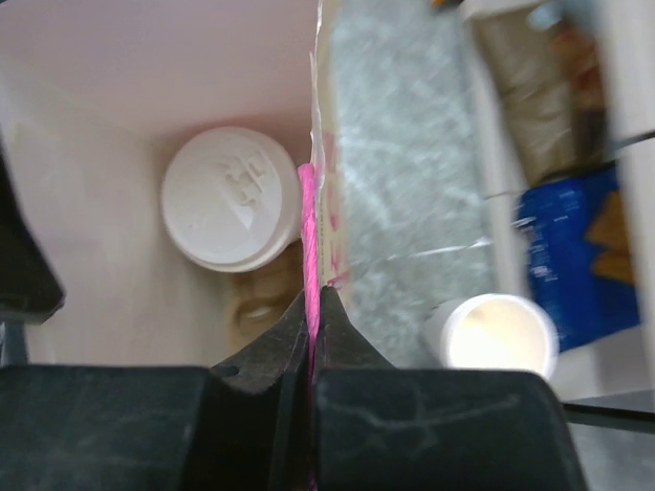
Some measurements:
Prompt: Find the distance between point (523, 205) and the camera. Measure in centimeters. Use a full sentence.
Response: The z-distance from the camera to point (523, 205) is 42.7 centimeters.

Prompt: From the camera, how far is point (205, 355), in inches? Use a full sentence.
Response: The camera is separated from point (205, 355) by 12.0 inches.

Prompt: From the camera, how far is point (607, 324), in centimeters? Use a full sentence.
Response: The camera sees point (607, 324) at a depth of 39.8 centimeters.

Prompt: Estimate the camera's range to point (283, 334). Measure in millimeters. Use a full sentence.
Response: The depth of point (283, 334) is 97 millimeters.

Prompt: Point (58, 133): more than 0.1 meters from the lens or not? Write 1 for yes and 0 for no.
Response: 1

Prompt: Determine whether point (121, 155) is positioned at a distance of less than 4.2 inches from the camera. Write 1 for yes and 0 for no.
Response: 0

